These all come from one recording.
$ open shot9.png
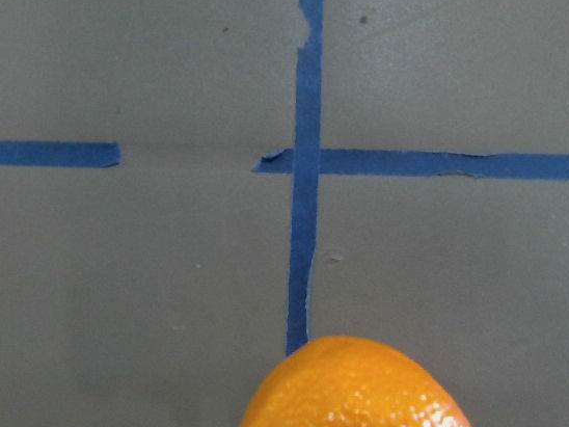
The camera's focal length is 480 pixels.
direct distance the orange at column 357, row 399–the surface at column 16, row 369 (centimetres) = 13.1
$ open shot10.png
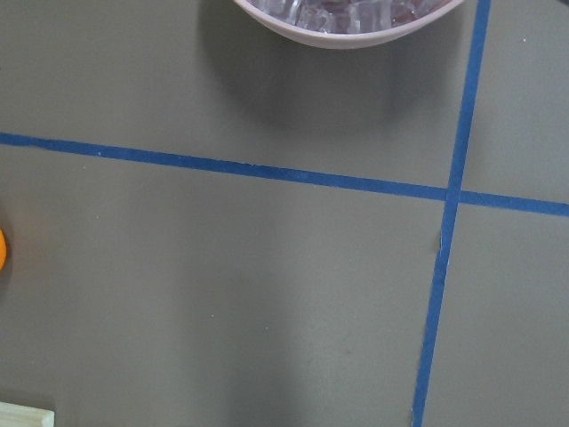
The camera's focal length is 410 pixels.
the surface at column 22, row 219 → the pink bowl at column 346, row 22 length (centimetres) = 30.2
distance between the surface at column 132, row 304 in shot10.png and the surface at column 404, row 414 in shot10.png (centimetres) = 24.4
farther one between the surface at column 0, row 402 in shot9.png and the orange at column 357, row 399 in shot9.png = surface at column 0, row 402 in shot9.png
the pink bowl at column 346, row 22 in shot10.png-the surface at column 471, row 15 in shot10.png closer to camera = pink bowl at column 346, row 22 in shot10.png
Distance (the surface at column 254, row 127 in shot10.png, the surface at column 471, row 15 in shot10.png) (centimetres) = 18.7
